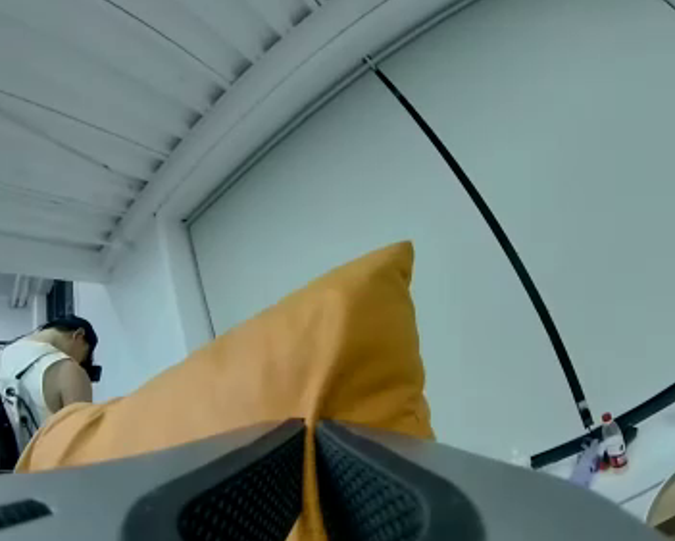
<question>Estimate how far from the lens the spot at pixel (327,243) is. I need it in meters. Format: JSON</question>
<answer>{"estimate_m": 1.49}</answer>
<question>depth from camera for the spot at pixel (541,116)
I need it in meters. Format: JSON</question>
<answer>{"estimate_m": 1.06}</answer>
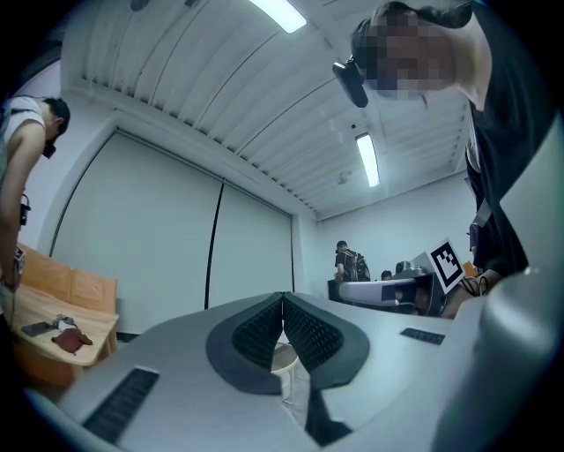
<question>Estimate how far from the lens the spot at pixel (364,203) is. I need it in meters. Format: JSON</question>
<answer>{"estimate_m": 2.89}</answer>
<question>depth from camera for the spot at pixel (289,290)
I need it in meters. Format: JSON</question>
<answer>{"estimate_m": 2.40}</answer>
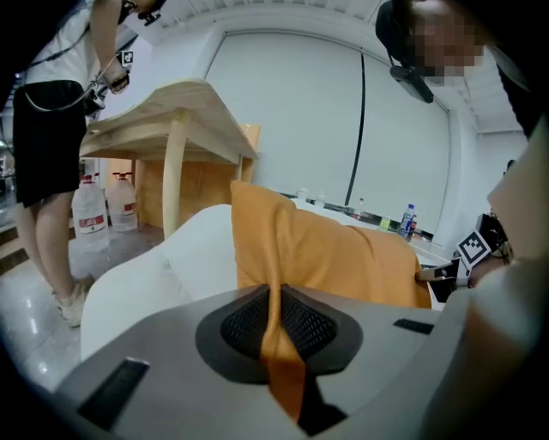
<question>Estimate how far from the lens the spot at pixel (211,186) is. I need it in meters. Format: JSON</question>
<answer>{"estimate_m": 0.95}</answer>
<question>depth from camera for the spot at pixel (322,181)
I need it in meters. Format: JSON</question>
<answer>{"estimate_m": 1.13}</answer>
